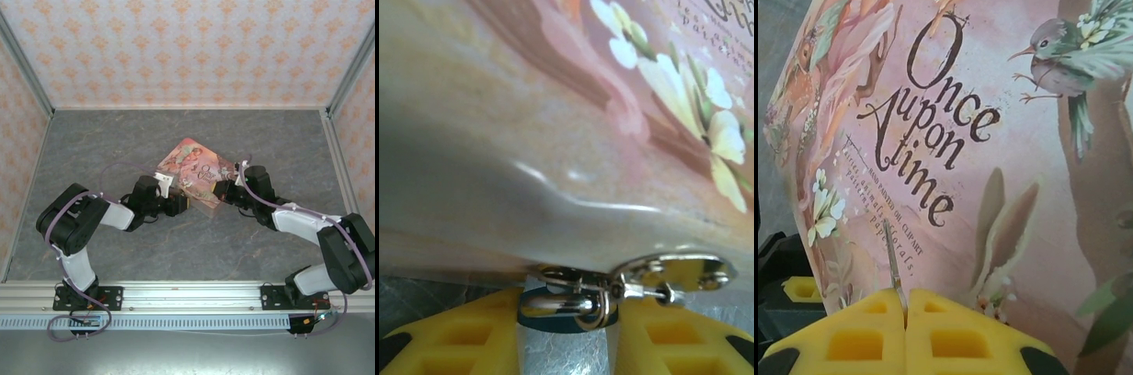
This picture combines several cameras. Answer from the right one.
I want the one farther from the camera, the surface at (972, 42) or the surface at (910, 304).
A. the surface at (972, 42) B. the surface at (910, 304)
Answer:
A
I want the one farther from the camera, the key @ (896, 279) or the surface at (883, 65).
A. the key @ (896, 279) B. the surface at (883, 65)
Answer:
B
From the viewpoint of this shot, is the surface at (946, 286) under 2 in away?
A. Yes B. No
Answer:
B
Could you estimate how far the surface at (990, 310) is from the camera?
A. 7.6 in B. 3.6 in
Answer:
B
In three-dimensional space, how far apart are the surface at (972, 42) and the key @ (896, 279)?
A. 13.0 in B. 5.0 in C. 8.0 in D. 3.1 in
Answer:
D
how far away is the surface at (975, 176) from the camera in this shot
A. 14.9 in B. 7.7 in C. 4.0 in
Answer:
C
